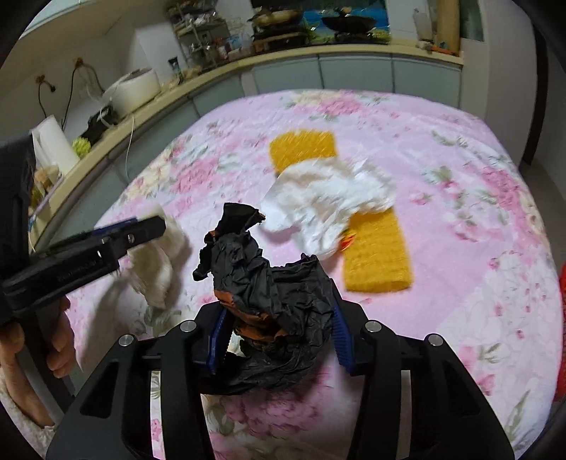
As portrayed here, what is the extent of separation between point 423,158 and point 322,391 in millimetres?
253

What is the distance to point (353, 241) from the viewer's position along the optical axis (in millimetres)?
147

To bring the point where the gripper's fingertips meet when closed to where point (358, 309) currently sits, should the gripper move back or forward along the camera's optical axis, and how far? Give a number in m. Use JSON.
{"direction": "back", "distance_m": 0.039}

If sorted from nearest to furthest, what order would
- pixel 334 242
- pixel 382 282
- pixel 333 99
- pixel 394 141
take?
pixel 382 282 < pixel 334 242 < pixel 394 141 < pixel 333 99

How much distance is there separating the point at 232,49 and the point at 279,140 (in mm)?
1497

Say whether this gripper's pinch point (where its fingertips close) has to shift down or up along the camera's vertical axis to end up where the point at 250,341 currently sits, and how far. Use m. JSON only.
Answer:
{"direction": "down", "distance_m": 0.017}

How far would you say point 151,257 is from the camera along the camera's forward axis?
0.15 metres

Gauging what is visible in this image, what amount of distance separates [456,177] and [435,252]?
11.3 centimetres

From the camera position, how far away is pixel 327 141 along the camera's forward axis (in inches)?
7.34

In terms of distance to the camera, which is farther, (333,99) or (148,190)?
(333,99)

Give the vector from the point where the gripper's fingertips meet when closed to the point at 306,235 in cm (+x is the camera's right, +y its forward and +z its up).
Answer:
(1.7, 2.3, 3.4)

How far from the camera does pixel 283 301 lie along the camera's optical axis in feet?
0.31

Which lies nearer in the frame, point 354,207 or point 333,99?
point 354,207

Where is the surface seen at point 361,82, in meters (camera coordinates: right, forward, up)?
(0.393, 0.821, 0.729)

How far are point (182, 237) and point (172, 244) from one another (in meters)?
0.01

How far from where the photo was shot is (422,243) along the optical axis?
14.5 centimetres

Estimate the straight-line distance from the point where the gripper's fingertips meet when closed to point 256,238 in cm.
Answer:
7.1

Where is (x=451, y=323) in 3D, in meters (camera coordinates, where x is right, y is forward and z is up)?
(0.112, 0.100, -0.060)

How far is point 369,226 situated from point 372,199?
20 millimetres

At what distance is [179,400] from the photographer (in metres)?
0.04

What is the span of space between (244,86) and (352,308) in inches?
49.77

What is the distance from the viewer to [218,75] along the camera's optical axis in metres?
0.78

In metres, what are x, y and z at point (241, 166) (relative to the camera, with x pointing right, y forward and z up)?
(-0.051, 0.272, 0.086)

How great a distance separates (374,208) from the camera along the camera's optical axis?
142mm

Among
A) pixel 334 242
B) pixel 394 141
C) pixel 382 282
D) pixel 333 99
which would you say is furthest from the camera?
pixel 333 99

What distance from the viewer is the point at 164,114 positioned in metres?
0.59

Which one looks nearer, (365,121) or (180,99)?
(365,121)
